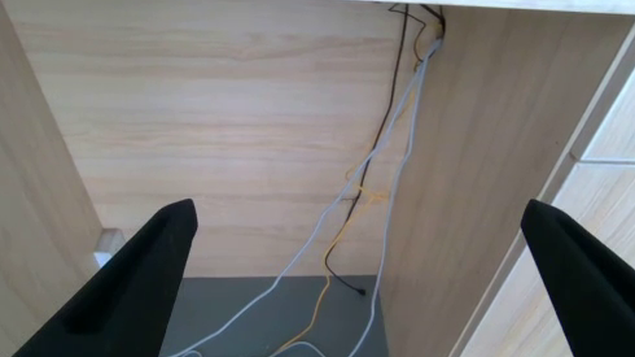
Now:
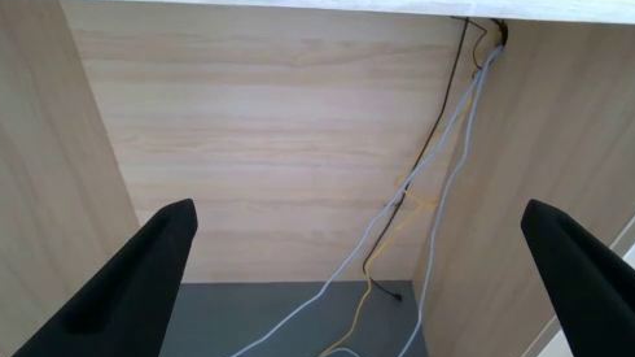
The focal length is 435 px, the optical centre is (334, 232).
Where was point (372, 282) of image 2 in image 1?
[334, 277]
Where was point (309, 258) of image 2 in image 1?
[271, 253]
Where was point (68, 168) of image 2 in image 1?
[9, 159]
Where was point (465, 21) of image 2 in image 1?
[405, 14]
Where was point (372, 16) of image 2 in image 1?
[312, 9]
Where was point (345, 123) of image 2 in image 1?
[295, 117]
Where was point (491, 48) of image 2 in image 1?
[432, 41]
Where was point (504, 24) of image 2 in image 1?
[442, 15]
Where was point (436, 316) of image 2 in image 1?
[393, 310]
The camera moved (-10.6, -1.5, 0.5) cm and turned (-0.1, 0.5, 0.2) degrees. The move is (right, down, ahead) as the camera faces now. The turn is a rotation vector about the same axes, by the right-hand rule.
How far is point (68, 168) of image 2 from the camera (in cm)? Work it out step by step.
In image 1: (9, 159)
Lens distortion: small
With the camera's turn undone = (9, 159) rotated by (0.1, -0.5, -0.2) degrees = (3, 159)
Parallax in x = 3 - 68 = -65 px
Pixels from centre = 3 - 334 = -331 px
Depth = (focal length * move right - pixels from centre * move ahead) / parallax = (435 * (-10.6) - (-331) * 0.5) / (-65) = (-4611 - (-165.5)) / (-65) = -4445.5 / (-65) = 68.4 cm
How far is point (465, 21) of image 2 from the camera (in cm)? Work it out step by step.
In image 1: (405, 14)
Lens distortion: small
With the camera's turn undone = (405, 14) rotated by (0.1, -0.5, -0.2) degrees = (400, 13)
Parallax in x = 400 - 465 = -65 px
Pixels from centre = 400 - 334 = 66 px
Depth = (focal length * move right - pixels from centre * move ahead) / parallax = (435 * (-10.6) - 66 * 0.5) / (-65) = (-4611 - 33) / (-65) = -4644 / (-65) = 71.4 cm
